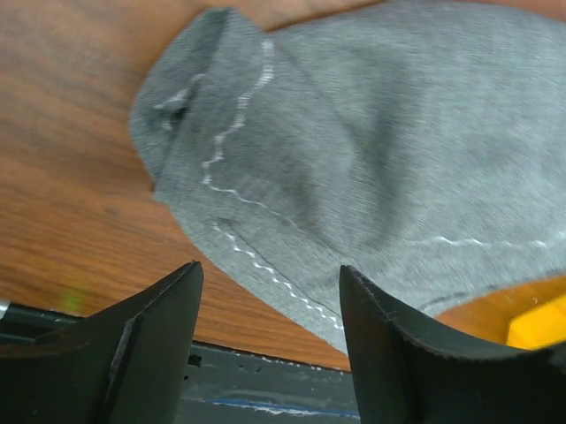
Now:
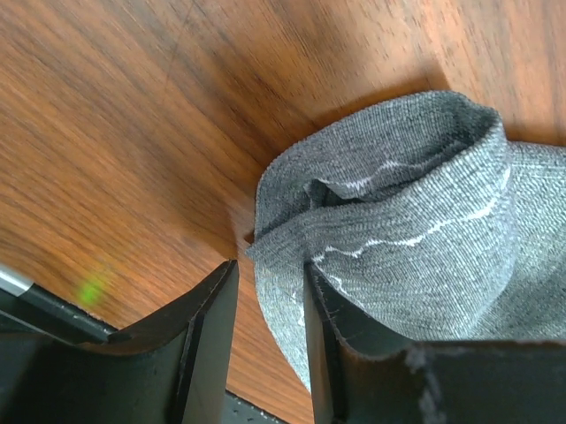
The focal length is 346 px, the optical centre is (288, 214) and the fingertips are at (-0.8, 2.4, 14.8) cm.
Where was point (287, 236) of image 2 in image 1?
[174, 170]
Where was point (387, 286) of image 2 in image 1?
[255, 171]
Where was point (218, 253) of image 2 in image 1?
[138, 211]
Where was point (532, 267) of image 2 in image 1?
[364, 118]
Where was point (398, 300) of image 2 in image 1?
[270, 180]
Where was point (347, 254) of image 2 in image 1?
[215, 160]
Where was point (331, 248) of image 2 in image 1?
[205, 163]
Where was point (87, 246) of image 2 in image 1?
[35, 248]
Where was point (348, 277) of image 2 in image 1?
[234, 183]
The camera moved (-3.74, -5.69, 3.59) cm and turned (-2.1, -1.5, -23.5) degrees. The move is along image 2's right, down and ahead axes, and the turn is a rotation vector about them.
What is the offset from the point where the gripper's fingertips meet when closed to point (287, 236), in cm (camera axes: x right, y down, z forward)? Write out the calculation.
Same point in image 1: (174, 170)
Lens distortion: small
Corrected for the turn = (174, 170) rotated by (2.1, 1.5, 23.5) degrees = (212, 118)
Parallax in y = 118 - 236 = -118 px
Pixels from centre = 118 - 214 = -96 px
Depth = (focal length * move down - pixels from centre * move ahead) / parallax = (346 * (-5.69) - (-96) * 3.59) / (-118) = (-1968.74 - (-344.64)) / (-118) = -1624.1 / (-118) = 13.8 cm
Right of the camera = (x - centre x) * depth / focal length = (287 - 288) * 13.8 / 346 = 0.0 cm
Down from the camera = (y - centre y) * depth / focal length = (236 - 214) * 13.8 / 346 = 0.9 cm
From the fingertips = (right, down, depth) - fingertips = (0.0, 0.9, 13.8) - (-0.8, 2.4, 14.8) = (0.8, -1.5, -1.0) cm
Between the fingers? no
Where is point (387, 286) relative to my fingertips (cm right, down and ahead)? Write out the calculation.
Same point in image 1: (255, 171)
Lens distortion: small
Corrected for the turn = (255, 171) rotated by (2.1, 1.5, 23.5) degrees = (286, 151)
Parallax in y = 151 - 286 = -135 px
Pixels from centre = 151 - 214 = -63 px
Depth = (focal length * move down - pixels from centre * move ahead) / parallax = (346 * (-5.69) - (-63) * 3.59) / (-135) = (-1968.74 - (-226.17)) / (-135) = -1742.57 / (-135) = 12.9 cm
Right of the camera = (x - centre x) * depth / focal length = (387 - 288) * 12.9 / 346 = 3.7 cm
Down from the camera = (y - centre y) * depth / focal length = (286 - 214) * 12.9 / 346 = 2.7 cm
From the fingertips = (right, down, depth) - fingertips = (3.7, 2.7, 12.9) - (-0.8, 2.4, 14.8) = (4.5, 0.3, -1.9) cm
Between the fingers? maybe
